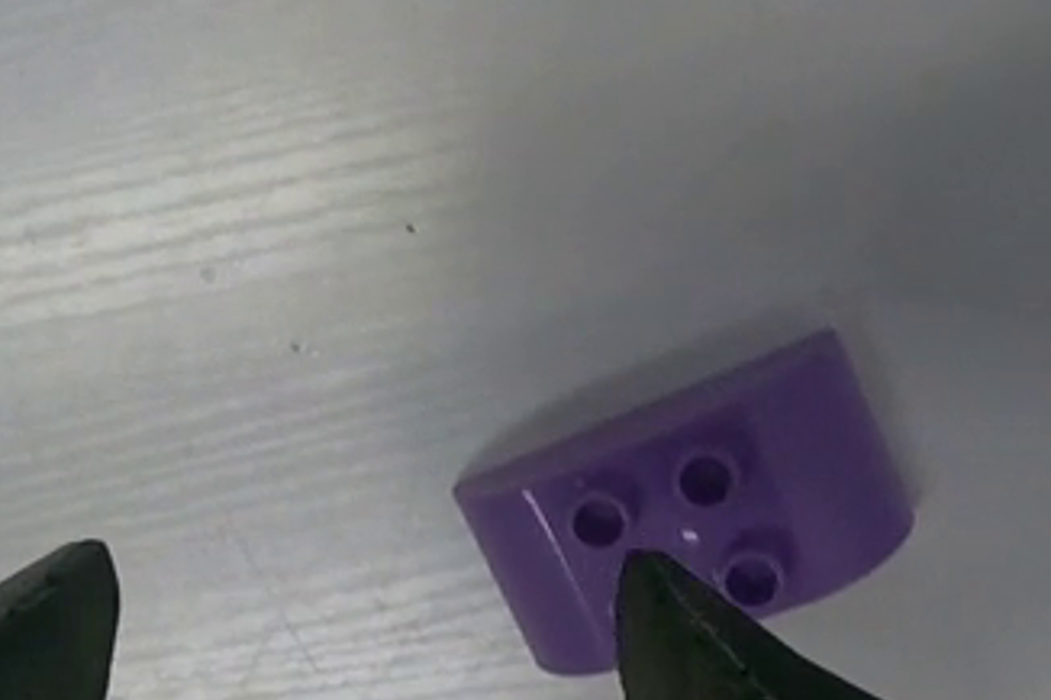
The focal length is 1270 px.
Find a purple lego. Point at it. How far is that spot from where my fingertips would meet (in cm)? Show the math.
Where the fingertips would meet: at (360, 576), depth ≈ 14.9 cm
Purple lego: at (756, 475), depth ≈ 17.3 cm
Forward = object depth - fingertip depth = 17.3 - 14.9 = 2.4 cm
Right of the fingertips ≈ 5.3 cm
Down from the fingertips ≈ -1.1 cm
Distance = √(forward² + right² + down²) = √(2.4² + 5.3² + (-1.1)²) = 5.9 cm
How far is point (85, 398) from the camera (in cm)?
21.2
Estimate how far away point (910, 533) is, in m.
0.190
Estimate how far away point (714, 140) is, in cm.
18.1
